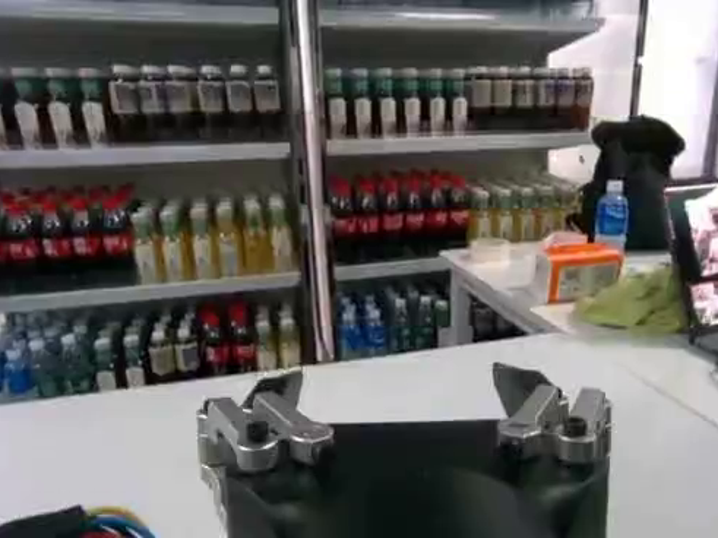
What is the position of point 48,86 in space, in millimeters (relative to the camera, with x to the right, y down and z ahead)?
(-764, -449, 1243)

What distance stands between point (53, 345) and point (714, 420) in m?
1.471

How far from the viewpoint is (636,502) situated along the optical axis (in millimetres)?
394

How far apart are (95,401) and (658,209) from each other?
4.200ft

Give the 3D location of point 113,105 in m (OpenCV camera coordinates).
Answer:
(-0.623, -0.414, 1.272)

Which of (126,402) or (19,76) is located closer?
(126,402)

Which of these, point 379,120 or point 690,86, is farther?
point 690,86

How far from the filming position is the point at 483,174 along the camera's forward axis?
5.903ft

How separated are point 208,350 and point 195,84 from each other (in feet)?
2.375

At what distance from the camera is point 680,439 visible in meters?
0.471

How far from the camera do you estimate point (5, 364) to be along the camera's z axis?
132.2 centimetres

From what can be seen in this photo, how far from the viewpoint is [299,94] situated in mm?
1178

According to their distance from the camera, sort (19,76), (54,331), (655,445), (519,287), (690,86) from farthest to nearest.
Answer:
(690,86)
(54,331)
(19,76)
(519,287)
(655,445)

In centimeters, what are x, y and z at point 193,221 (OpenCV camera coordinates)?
(-44.7, -12.8, 134.6)

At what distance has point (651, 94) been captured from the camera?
2183 millimetres

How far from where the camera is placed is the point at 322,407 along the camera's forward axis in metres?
0.572

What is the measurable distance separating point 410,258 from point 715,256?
2.798 feet

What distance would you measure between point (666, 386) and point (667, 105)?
7.157ft

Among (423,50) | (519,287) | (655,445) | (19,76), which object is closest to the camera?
(655,445)

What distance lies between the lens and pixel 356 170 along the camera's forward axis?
1.655 metres

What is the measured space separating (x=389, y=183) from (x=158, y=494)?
115.7 centimetres

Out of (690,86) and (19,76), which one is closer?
(19,76)

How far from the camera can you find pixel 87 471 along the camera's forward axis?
0.480m
